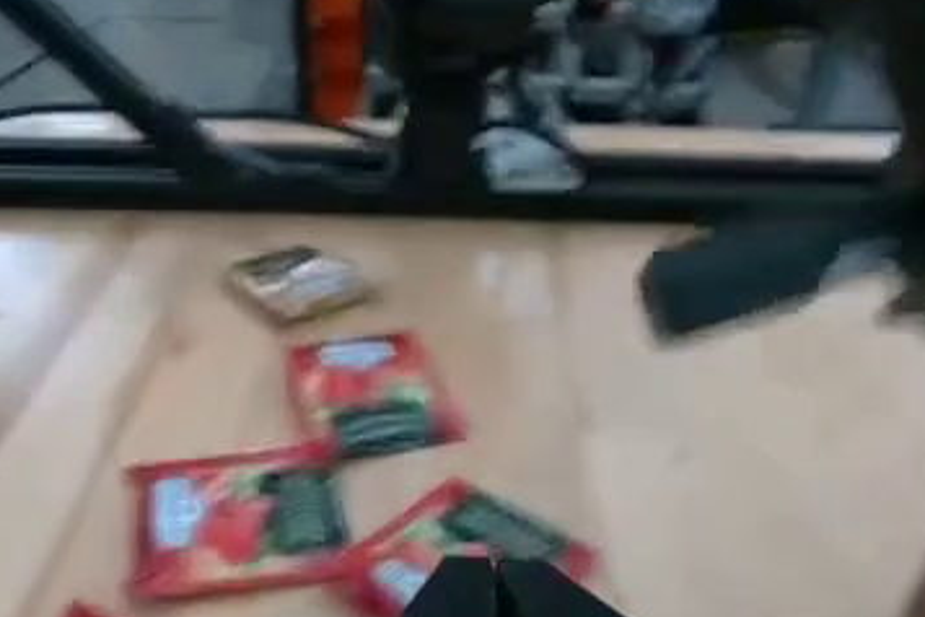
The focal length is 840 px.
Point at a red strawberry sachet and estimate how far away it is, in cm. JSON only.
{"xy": [379, 410], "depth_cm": 34.5}
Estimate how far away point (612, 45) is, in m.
1.96
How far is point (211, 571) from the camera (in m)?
0.27
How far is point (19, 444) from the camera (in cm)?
33.4
